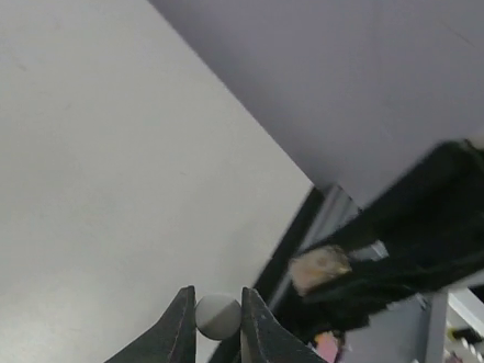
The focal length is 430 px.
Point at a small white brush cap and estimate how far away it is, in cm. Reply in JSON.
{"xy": [217, 315], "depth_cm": 12.9}
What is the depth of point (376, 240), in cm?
29.3
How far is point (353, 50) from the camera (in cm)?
67.0
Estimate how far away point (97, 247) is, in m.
0.50
